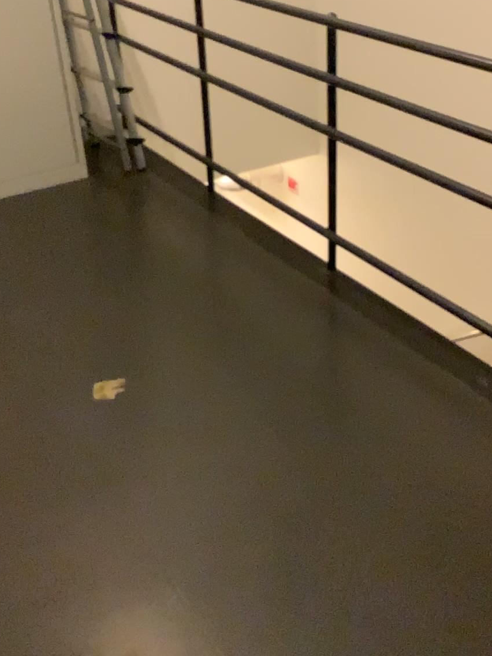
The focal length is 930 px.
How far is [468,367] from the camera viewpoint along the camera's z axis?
2647 mm

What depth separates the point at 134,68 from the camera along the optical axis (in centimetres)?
458

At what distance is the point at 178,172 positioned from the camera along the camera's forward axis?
14.1 feet

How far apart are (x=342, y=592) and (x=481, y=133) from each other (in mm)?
1176

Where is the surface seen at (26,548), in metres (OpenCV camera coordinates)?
(-0.49, 0.50, 2.16)

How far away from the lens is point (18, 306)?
3.18 meters

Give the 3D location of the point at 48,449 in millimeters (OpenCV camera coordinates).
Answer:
(-514, 314, 2473)

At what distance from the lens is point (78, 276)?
3.35 meters

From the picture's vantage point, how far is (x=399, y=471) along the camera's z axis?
7.56 feet

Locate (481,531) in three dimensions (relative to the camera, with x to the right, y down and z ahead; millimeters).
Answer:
(526, 454, 2104)

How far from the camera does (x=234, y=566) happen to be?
2.06 m

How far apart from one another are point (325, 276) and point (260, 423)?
0.78 m

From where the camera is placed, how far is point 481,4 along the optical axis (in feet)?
12.7

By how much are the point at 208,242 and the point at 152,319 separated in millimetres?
612

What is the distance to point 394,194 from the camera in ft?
15.1
